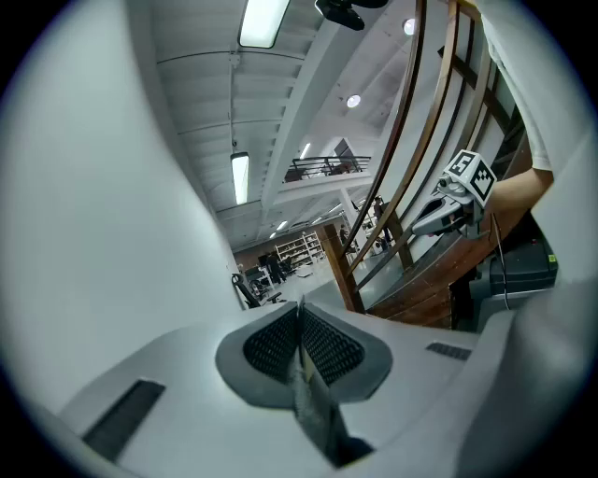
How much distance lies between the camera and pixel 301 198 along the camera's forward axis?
3.75 metres

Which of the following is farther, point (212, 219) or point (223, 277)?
point (212, 219)

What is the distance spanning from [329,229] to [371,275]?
2.134 ft

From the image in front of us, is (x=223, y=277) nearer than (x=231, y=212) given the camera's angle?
Yes

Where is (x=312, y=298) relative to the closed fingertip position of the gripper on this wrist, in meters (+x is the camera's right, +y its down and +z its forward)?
(0.322, 1.326, 2.844)

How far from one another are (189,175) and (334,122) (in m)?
5.75

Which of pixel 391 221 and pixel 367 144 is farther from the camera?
pixel 367 144

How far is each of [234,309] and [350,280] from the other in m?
1.34

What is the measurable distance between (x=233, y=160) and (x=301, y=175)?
2.95 metres

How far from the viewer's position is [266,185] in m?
2.56

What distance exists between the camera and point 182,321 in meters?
0.41

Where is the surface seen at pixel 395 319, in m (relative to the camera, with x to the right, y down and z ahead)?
(0.962, 0.823, 1.095)

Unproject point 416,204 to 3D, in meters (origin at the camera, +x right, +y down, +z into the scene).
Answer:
(1.810, -0.480, 1.748)

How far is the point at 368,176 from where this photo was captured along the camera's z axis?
4.73m

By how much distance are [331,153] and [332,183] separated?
3.02 m

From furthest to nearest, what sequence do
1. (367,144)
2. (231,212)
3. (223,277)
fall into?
(367,144) > (231,212) > (223,277)

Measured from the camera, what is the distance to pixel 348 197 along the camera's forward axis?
4167 millimetres

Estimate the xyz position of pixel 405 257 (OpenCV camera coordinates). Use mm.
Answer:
(1838, 357, 2030)

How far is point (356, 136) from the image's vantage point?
5.24m

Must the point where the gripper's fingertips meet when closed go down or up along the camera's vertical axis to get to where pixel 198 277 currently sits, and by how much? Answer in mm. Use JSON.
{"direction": "down", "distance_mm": 217}

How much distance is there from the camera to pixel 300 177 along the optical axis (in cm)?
399.6

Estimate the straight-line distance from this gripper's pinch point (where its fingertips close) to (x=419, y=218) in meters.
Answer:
0.30

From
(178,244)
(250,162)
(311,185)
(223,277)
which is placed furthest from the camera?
(311,185)

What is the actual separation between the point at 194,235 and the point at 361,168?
5.77 m

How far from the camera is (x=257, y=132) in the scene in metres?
1.37

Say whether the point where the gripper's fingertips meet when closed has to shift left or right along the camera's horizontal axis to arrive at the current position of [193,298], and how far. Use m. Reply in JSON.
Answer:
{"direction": "left", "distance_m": 0.550}

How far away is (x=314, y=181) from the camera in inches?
150.27
